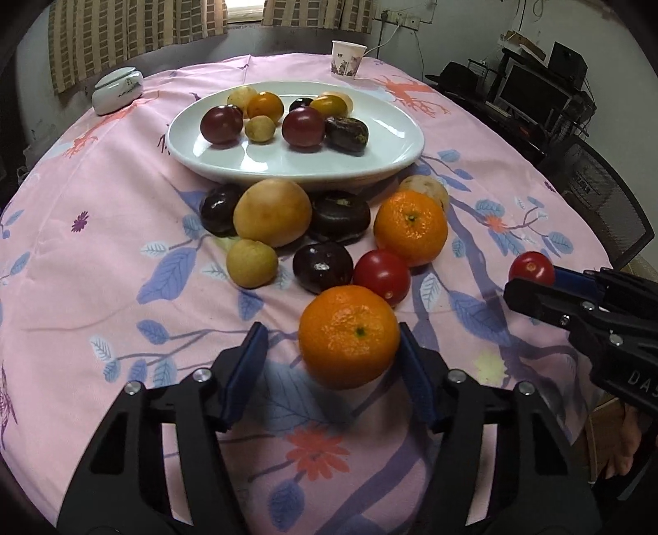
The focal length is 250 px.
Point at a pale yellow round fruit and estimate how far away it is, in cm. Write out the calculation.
Pixel: (272, 212)
Edges: (239, 201), (310, 222)
Span in pixels = sqrt((310 - 239)**2 + (222 - 201)**2) = 74 px
Real span ~ 4.1 cm
Depth = focal length * real span / span in pixels = 250 * 4.1 / 74 = 13.9 cm
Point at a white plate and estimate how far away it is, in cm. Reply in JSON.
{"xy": [396, 142], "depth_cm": 23.9}
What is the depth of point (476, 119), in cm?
38.5
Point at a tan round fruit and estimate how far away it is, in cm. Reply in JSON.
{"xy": [423, 184], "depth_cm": 16.5}
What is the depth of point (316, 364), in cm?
9.5
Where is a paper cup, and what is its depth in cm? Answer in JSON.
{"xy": [346, 54], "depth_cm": 37.9}
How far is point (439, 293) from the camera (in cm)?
15.1
